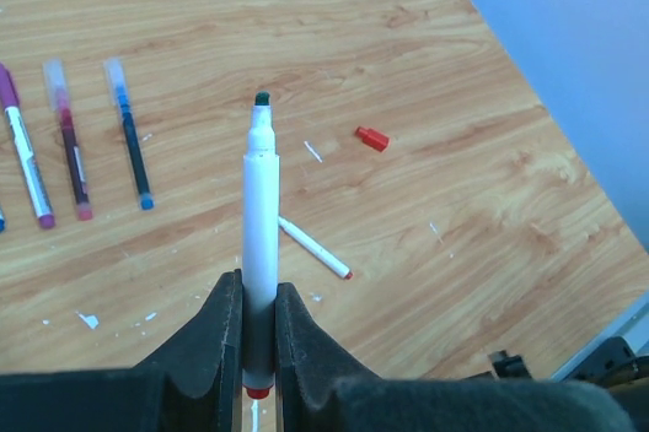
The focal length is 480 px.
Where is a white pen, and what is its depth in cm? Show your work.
Pixel: (262, 163)
Opposite edges: (260, 92), (260, 398)
Size in the image = 398 - 92 = 306 px
Physical size: about 7.9 cm
Distance = focal length * physical size / size in the image = 480 * 7.9 / 306 = 12.4 cm
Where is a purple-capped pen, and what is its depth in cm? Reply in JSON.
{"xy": [0, 75], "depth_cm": 36.6}
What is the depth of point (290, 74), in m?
0.49
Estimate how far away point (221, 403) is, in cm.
8.5
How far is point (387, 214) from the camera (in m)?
0.46
